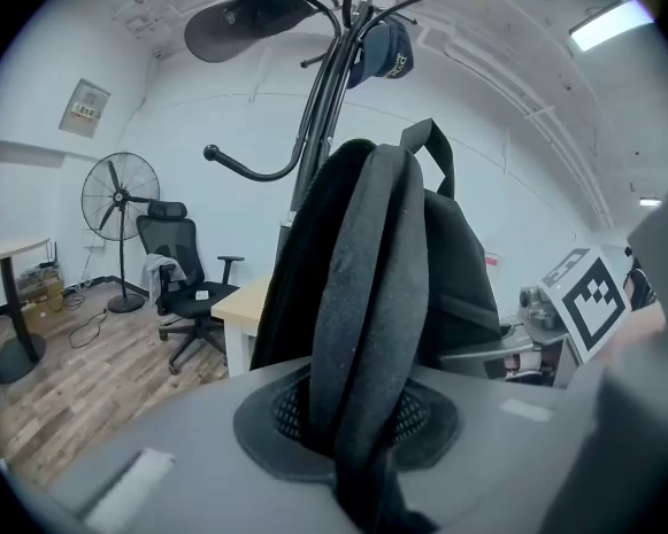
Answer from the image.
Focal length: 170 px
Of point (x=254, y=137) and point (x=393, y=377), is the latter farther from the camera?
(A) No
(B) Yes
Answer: (A) No
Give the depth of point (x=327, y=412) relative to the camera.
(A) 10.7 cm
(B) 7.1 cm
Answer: (B) 7.1 cm
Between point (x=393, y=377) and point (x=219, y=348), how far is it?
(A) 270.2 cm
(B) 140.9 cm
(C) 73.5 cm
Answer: (B) 140.9 cm
